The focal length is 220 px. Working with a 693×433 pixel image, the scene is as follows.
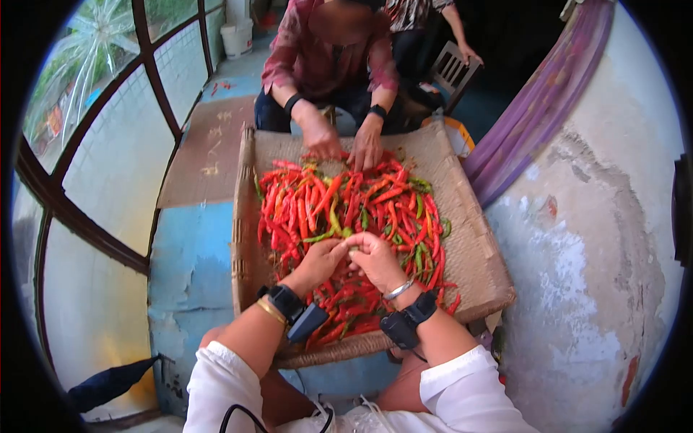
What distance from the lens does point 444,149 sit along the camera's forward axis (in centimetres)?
63.2

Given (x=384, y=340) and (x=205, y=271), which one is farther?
(x=205, y=271)

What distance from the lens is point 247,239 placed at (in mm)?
399

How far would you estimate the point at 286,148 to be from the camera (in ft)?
2.024

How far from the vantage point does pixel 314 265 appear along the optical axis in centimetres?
32.9

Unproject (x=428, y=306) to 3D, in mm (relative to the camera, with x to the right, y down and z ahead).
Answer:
(117, 146, 301)

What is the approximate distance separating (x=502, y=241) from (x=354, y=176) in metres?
0.596

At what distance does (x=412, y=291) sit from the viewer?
310mm

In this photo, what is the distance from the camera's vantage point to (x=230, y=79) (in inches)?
52.04

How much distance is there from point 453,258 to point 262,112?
66.8 cm

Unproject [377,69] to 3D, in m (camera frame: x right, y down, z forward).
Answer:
(0.081, -0.447, 0.600)

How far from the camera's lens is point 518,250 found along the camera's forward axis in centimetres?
60.2

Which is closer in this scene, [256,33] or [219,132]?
[219,132]

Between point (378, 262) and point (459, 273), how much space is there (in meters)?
0.287

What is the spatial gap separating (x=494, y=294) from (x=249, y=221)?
22.64 inches

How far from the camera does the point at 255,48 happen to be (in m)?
1.599

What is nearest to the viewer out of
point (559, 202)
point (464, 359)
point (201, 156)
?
point (464, 359)

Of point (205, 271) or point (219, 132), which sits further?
point (219, 132)

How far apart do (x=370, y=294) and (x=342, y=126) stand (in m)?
0.937

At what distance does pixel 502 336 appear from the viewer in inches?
24.55

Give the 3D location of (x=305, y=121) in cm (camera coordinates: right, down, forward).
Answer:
(-11.0, -21.0, 49.1)

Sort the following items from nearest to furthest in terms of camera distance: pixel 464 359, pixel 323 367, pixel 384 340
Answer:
1. pixel 464 359
2. pixel 384 340
3. pixel 323 367

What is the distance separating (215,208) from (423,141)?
0.878 m
